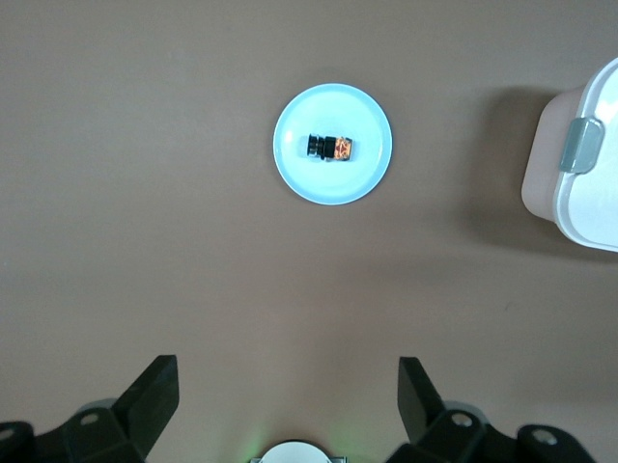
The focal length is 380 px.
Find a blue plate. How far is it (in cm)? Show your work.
Location: (329, 110)
Endpoints: (332, 84), (332, 204)
Size in pixels = 204 - 84 = 120 px
Real size ≈ 18.5 cm
Distance = focal length × real size / size in pixels = 380 × 18.5 / 120 = 58.6 cm
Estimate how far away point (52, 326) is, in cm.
67.0
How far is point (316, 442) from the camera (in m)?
0.71
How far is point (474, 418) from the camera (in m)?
0.10
